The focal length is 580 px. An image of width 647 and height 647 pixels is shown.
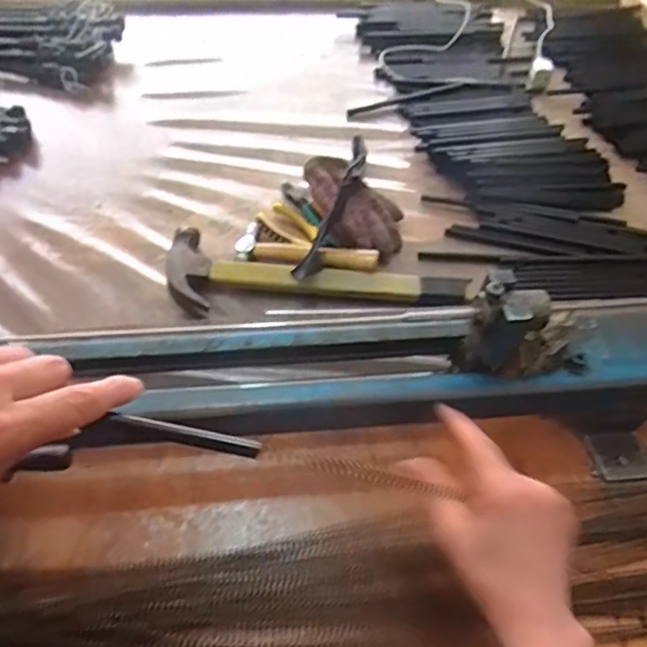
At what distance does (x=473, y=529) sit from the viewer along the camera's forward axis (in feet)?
1.139

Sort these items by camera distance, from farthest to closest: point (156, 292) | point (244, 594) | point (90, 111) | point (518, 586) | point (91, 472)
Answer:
point (90, 111)
point (156, 292)
point (91, 472)
point (244, 594)
point (518, 586)

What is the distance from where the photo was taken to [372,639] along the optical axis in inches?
16.15

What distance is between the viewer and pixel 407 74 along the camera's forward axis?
3.247ft

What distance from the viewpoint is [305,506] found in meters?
0.476

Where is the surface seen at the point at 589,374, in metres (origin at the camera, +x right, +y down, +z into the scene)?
(0.214, 0.043, 0.480)

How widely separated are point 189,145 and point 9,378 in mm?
670

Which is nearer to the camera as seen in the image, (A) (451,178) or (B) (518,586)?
(B) (518,586)

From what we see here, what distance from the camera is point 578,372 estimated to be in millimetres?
482

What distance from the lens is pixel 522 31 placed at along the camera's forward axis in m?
1.092

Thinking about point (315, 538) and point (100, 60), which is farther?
point (100, 60)

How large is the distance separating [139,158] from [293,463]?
0.533m

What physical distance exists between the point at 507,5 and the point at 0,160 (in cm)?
96.1

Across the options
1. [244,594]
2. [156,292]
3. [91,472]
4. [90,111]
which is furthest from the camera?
[90,111]

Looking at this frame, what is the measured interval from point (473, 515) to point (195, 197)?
1.823 feet

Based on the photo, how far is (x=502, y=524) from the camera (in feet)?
1.127

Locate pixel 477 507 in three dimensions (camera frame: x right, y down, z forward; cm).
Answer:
(9.3, 11.2, 35.0)

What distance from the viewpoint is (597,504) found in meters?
0.499

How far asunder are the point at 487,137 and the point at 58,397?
74.3 centimetres

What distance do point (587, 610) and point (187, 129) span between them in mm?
781

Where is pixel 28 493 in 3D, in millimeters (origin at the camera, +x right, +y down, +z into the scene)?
(-246, 141, 460)

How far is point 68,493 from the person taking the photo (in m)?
0.469

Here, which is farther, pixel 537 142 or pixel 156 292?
pixel 537 142
